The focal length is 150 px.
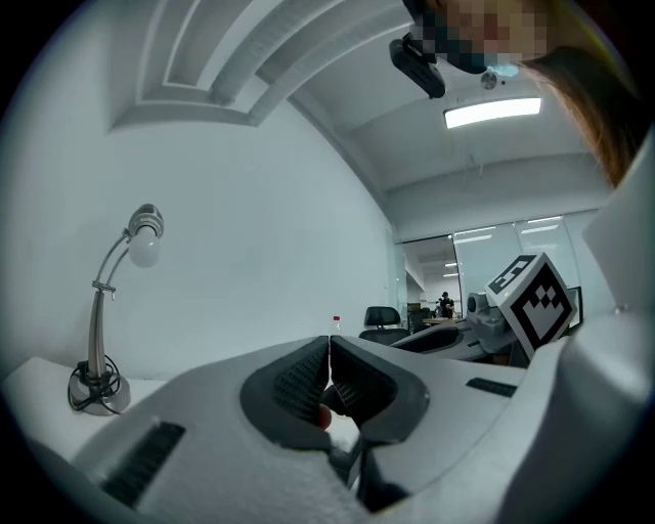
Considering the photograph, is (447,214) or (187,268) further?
(447,214)

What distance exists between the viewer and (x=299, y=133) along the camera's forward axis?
878 mm

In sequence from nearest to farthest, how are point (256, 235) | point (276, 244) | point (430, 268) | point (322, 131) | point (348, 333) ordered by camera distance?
1. point (256, 235)
2. point (276, 244)
3. point (348, 333)
4. point (322, 131)
5. point (430, 268)

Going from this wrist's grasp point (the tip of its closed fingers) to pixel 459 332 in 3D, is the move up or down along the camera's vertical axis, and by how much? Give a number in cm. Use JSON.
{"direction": "down", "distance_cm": 3.1}

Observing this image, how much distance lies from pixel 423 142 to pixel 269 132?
238.4 cm

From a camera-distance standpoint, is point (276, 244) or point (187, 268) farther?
point (276, 244)

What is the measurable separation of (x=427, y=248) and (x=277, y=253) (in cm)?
347.0

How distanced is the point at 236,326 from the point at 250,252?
0.28m

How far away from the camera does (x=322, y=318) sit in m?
0.84

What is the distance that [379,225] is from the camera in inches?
73.90

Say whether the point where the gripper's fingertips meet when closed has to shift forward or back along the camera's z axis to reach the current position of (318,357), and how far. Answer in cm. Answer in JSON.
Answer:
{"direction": "back", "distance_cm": 2.1}

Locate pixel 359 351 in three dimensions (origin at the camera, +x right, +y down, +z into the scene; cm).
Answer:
(1.8, 5.1, 7.9)

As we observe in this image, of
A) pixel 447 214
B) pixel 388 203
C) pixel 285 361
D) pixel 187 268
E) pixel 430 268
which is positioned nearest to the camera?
pixel 285 361

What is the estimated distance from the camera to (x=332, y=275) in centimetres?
95.6

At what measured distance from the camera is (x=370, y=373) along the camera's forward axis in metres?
0.06

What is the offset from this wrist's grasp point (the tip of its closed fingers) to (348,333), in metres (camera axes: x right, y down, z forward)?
(0.133, 0.454, 0.912)

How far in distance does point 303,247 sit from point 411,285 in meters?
4.42

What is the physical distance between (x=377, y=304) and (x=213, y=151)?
5.429ft

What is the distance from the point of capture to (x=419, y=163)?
217.1 cm

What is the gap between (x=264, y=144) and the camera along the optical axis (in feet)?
2.14

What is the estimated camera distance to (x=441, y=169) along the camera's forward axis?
85.31 inches

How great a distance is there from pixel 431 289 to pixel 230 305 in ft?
15.90

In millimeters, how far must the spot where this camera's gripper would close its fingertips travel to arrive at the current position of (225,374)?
80

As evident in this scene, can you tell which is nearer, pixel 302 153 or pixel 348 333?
pixel 302 153

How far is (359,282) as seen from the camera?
4.072ft

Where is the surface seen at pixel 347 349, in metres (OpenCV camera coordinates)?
(0.011, 0.053, 0.084)

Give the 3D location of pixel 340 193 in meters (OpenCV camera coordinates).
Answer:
(0.097, -0.546, 1.193)
